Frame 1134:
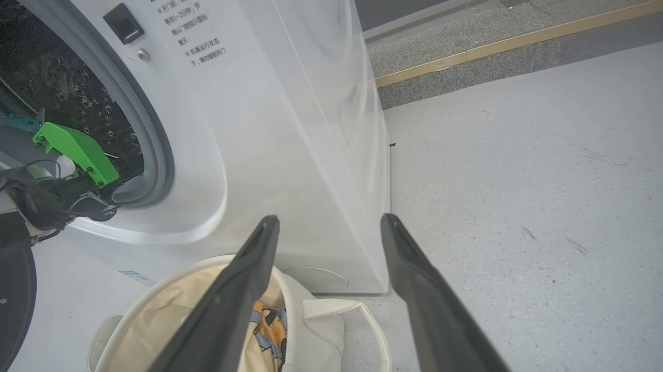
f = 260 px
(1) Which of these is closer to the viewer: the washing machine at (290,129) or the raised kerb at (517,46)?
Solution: The washing machine.
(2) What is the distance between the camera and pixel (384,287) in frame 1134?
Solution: 0.414 m.
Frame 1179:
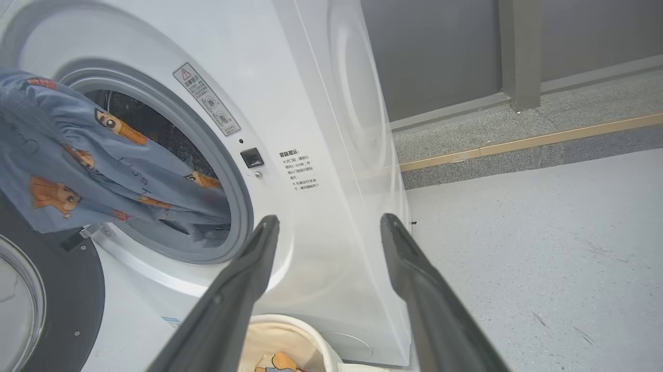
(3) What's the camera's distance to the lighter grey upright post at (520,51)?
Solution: 0.867 m.
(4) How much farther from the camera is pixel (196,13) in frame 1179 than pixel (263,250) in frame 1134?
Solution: 0.124 m.
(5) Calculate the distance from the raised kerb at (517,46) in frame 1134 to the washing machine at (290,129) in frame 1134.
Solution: 0.820 m.
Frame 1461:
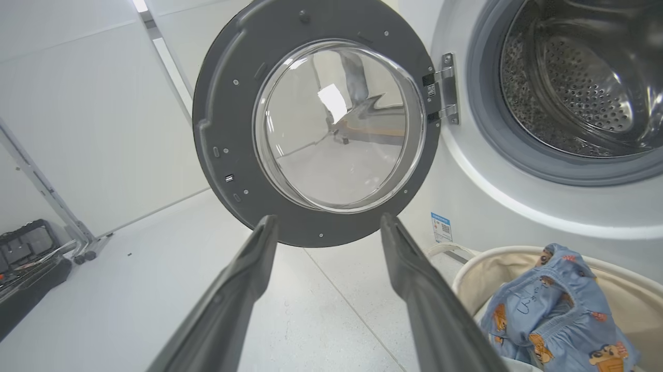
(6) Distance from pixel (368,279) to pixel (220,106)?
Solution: 0.634 m.
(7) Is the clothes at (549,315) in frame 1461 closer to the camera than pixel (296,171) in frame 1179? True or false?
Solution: False.
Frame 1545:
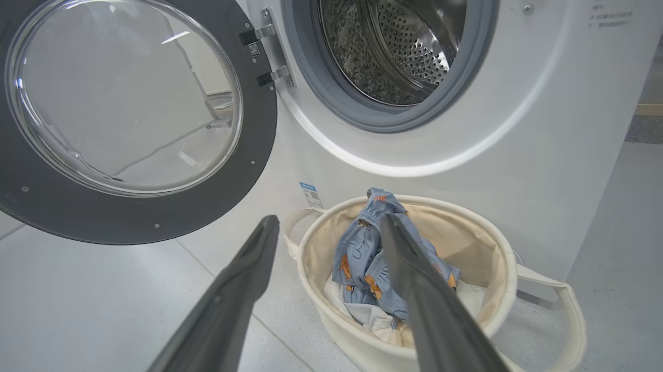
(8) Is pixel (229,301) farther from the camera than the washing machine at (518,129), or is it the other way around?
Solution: The washing machine at (518,129).
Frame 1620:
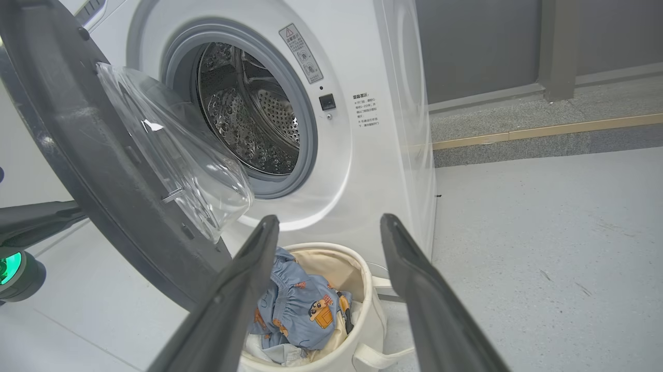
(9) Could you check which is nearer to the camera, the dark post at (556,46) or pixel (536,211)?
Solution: Pixel (536,211).
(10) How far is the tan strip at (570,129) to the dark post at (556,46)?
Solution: 0.330 m.
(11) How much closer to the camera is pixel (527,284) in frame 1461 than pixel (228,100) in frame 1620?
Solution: 0.345 m.
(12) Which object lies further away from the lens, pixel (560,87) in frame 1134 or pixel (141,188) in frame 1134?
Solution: Pixel (560,87) in frame 1134.
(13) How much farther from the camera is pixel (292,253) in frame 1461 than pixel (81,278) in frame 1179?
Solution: 0.558 m.
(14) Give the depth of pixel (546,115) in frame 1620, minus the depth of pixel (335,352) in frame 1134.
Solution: 0.546 m.
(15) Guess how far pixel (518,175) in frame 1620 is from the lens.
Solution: 0.862 m.
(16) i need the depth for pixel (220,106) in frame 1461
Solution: 0.397 m.
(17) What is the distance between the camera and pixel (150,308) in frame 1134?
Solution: 0.396 m.
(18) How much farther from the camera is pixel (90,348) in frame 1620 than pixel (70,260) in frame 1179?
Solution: 0.337 m.
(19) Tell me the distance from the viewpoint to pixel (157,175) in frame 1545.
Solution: 0.429 m.
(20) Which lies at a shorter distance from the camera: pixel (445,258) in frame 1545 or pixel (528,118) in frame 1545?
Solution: Pixel (528,118) in frame 1545.
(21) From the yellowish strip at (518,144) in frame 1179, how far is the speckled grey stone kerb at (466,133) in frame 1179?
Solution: 0.184 m.
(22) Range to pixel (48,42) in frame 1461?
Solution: 1.362 m.
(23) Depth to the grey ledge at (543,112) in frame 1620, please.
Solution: 0.930 m.
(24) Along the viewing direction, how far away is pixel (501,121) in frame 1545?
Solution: 0.314 m.
